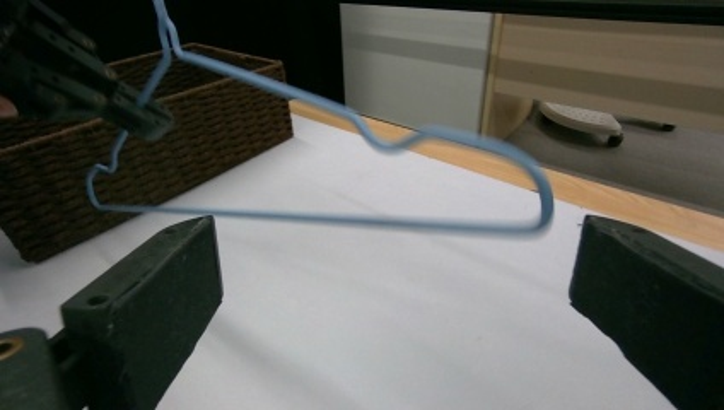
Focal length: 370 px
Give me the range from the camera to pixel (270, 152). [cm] Maybe 57.1 centimeters.
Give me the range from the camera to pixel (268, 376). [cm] Maybe 28.0 centimeters.
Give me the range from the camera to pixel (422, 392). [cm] Maybe 26.4 centimeters.
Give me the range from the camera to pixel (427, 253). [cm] Maybe 37.5 centimeters.
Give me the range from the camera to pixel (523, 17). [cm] Maybe 129.4 centimeters.
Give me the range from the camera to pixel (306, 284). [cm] Maybe 35.2 centimeters.
